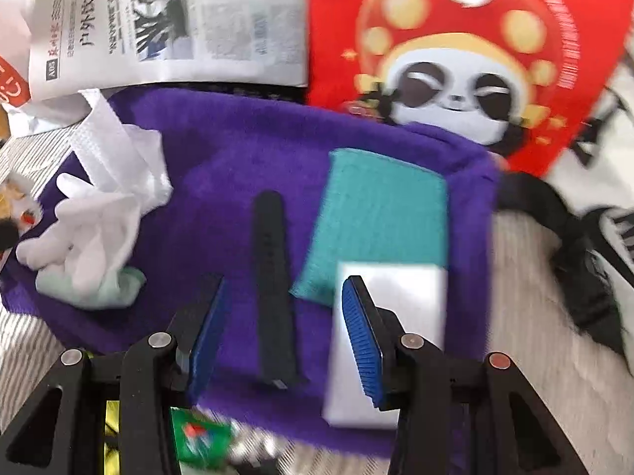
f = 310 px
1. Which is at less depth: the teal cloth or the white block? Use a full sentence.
Out of the teal cloth and the white block, closest to the camera is the white block.
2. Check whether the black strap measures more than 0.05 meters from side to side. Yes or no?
No
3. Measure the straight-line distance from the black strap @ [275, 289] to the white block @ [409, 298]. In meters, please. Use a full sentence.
The white block lies at a distance from the black strap of about 0.084 meters.
